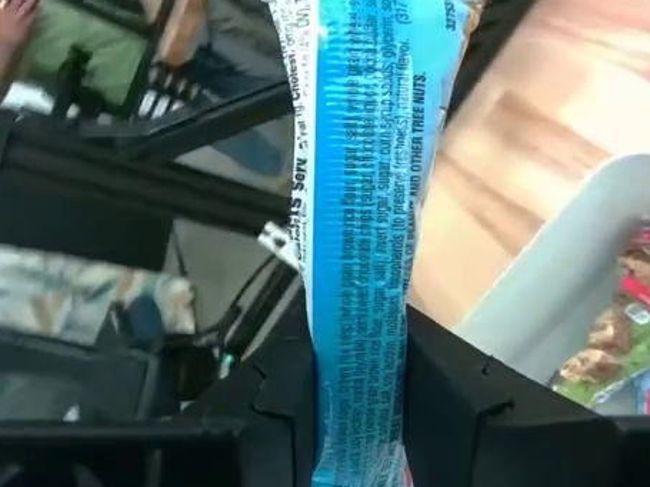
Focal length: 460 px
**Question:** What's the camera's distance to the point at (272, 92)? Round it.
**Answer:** 0.33 meters.

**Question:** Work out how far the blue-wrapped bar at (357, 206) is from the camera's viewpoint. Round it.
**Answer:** 0.08 meters.

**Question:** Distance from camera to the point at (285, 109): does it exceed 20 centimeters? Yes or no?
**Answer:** Yes.

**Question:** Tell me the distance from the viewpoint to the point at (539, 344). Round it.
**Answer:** 0.27 meters.

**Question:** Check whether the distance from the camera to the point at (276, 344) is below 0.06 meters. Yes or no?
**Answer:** No.

